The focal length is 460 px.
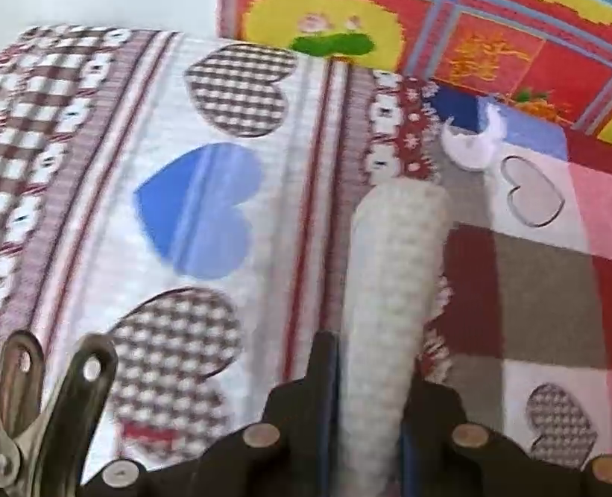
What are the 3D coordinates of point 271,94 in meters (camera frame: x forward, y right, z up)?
(0.277, -0.023, 0.097)

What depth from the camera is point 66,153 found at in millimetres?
245

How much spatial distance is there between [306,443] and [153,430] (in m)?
0.132

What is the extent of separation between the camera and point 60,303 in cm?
20.5

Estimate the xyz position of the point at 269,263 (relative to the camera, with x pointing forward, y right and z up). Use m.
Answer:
(0.229, -0.018, -0.008)

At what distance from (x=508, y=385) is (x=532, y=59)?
22.0 centimetres

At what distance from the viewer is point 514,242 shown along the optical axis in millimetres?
251

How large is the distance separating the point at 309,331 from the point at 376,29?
0.202 m

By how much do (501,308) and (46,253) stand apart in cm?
24.6

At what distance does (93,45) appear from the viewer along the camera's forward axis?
0.930 ft

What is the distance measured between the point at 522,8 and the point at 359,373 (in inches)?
10.30

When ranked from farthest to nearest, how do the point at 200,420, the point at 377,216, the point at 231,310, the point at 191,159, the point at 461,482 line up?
the point at 191,159
the point at 231,310
the point at 200,420
the point at 377,216
the point at 461,482

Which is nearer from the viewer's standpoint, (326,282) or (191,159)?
(326,282)

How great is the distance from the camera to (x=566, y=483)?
0.064 m

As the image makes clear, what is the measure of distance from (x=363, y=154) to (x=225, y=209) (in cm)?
8.9

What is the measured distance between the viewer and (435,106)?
29.0 cm

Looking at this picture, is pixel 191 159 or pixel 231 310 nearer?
pixel 231 310

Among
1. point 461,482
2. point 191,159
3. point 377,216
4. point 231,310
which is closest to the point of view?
point 461,482

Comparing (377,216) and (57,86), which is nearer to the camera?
(377,216)

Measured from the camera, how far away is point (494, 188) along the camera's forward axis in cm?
26.9

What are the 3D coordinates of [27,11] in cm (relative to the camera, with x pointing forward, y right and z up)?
(29.5, -24.1, 19.3)

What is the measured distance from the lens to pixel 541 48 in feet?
0.854

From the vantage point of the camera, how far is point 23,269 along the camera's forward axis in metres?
0.210
